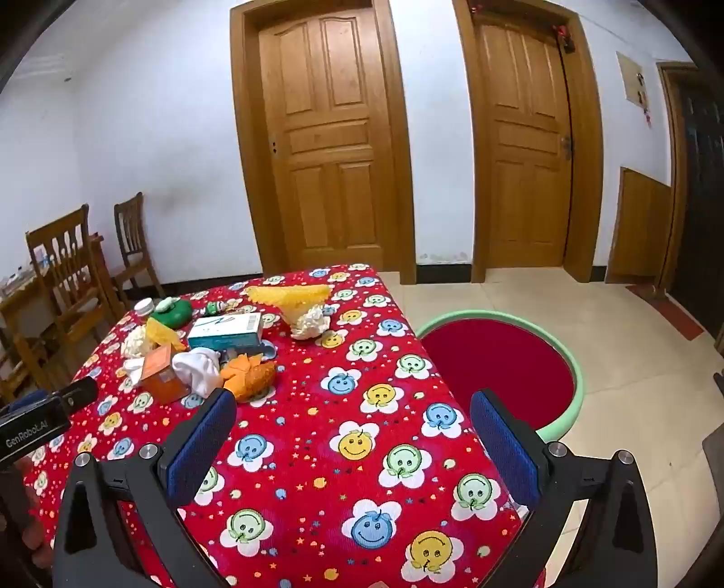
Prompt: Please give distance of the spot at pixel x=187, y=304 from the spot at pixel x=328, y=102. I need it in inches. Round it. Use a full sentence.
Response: The straight-line distance between the spot at pixel x=187, y=304 and the spot at pixel x=328, y=102 is 62 in.

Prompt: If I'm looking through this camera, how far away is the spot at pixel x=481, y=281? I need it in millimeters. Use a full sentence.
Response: Seen from the camera, the spot at pixel x=481, y=281 lies at a depth of 1636 mm.

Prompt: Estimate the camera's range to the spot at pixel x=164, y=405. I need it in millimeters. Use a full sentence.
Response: Looking through the camera, the spot at pixel x=164, y=405 is about 247 mm away.

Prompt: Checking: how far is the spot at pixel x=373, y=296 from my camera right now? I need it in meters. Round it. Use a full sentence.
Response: The camera sees the spot at pixel x=373, y=296 at a depth of 0.42 m.

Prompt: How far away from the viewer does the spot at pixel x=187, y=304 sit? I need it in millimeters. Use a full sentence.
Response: In camera coordinates, the spot at pixel x=187, y=304 has a depth of 430 mm.

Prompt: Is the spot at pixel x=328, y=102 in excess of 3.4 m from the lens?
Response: no

